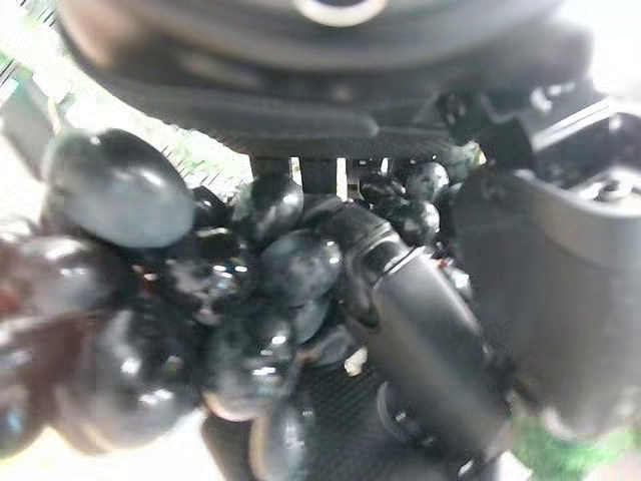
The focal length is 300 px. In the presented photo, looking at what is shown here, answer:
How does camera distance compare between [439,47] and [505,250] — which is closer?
[439,47]

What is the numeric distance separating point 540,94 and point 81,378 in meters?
0.105

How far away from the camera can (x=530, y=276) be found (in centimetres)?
6.7

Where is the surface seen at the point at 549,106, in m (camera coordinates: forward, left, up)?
(0.054, -0.038, 0.025)

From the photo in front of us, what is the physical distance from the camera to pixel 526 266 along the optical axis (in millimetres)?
67

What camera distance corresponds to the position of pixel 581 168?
56mm

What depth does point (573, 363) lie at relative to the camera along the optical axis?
69 mm

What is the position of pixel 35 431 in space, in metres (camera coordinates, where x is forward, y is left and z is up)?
(0.062, 0.063, -0.038)

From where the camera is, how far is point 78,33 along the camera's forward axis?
0.146ft

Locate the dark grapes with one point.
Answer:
(210,302)

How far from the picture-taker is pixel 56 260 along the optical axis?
0.062 metres

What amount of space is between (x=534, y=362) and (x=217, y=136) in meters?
0.098

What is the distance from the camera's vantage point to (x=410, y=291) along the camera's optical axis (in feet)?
0.280

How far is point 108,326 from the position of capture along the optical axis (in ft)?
0.212

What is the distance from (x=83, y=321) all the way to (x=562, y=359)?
0.108 meters

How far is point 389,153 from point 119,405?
0.269 ft

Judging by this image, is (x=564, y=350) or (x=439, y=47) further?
(x=564, y=350)
